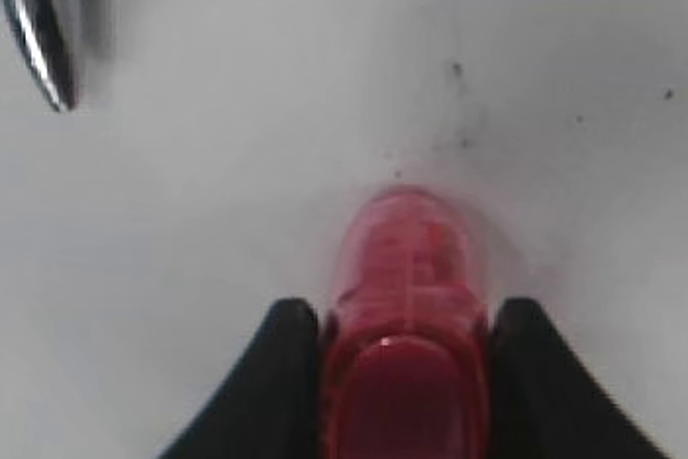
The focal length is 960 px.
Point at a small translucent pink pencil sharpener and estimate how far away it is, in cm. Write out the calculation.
Pixel: (404, 357)
Edges: (326, 360), (485, 360)
Span in the image = 485 − 326 = 159 px
Actual span ≈ 1.7 cm
Depth = focal length × actual span ÷ span in the image = 960 × 1.7 ÷ 159 = 10.3 cm
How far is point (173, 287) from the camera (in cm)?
14.1
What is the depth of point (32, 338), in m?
0.144
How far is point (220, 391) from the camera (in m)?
0.094
